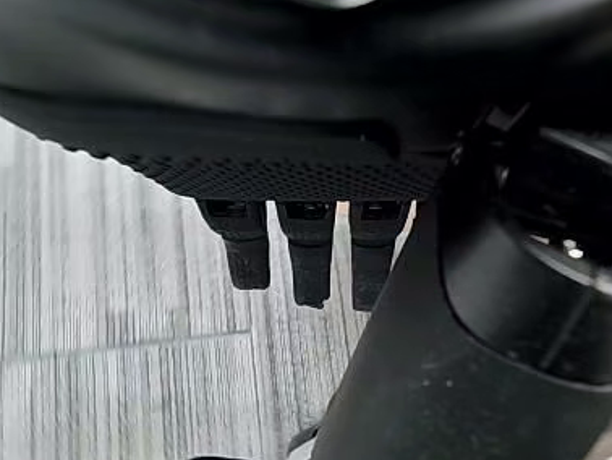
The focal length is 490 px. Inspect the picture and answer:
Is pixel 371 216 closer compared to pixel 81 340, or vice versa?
pixel 371 216

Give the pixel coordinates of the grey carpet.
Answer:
[7,418]

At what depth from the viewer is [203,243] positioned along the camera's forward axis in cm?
66.4

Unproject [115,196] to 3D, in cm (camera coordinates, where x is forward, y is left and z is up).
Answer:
(69.5, 25.1, 4.1)

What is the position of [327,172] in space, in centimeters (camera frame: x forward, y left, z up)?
(7.7, -0.3, 0.9)

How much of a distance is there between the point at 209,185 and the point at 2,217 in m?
0.709

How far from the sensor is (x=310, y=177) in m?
0.079

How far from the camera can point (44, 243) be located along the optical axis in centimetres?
67.3

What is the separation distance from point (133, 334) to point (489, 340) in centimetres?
62.2

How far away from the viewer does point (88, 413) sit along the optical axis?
588 mm

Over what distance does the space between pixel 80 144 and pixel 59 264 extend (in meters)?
0.657

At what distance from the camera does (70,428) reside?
583mm

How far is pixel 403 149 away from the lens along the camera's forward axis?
2.61 inches

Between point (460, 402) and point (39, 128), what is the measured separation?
0.209ft

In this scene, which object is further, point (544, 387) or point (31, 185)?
point (31, 185)

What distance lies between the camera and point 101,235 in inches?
26.54

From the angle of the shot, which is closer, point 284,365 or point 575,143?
point 575,143

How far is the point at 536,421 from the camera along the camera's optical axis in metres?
0.058
